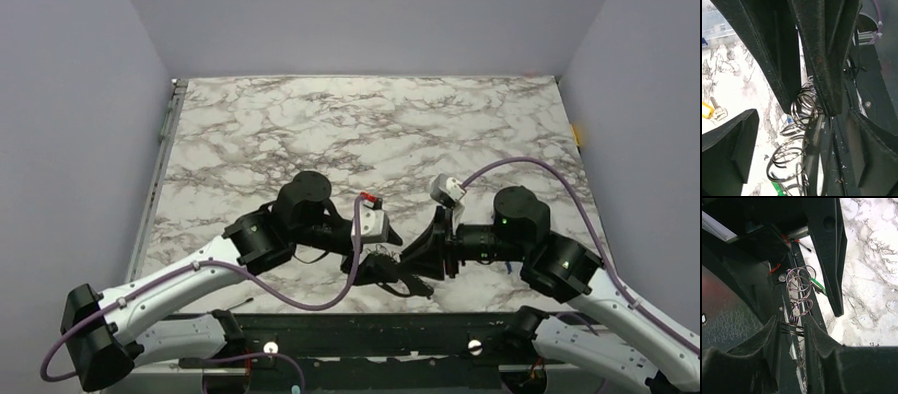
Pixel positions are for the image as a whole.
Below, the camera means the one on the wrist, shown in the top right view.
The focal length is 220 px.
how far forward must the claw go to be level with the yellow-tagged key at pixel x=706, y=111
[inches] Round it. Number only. 6
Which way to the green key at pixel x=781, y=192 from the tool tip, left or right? left
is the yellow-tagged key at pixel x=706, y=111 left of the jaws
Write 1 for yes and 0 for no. 1
